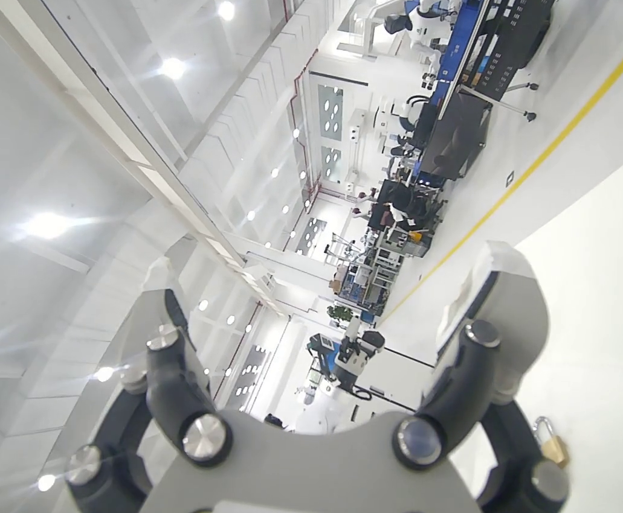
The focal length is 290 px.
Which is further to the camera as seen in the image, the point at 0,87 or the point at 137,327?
the point at 0,87

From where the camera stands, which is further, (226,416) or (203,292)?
(203,292)

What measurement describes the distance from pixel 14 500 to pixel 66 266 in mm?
3292

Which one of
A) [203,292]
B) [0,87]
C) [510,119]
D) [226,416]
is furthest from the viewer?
[203,292]

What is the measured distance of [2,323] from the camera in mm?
2854

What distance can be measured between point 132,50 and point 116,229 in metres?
2.28

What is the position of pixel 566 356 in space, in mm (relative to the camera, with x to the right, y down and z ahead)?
(355, 139, 403)

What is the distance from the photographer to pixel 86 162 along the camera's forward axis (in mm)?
3287

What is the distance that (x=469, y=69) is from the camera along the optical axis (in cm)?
257.6

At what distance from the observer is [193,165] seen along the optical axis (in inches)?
153.43

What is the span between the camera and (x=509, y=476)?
8.3cm

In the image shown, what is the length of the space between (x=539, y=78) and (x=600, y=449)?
3453 millimetres

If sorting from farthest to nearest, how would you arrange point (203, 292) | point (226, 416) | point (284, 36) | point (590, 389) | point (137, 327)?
point (203, 292), point (284, 36), point (590, 389), point (137, 327), point (226, 416)

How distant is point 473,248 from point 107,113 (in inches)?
147.78

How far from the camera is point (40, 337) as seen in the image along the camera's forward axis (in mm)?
3370

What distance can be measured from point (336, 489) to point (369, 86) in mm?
6970

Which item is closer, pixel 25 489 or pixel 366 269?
pixel 25 489

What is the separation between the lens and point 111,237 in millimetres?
3859

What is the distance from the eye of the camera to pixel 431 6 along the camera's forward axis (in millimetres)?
2714

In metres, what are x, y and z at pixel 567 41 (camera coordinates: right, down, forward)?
(2.083, -1.736, 2.142)

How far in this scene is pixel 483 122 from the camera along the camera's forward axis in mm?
3773

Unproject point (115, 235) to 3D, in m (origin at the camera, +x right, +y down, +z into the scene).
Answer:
(-2.702, -0.297, 3.831)

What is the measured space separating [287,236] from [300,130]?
2.80 m
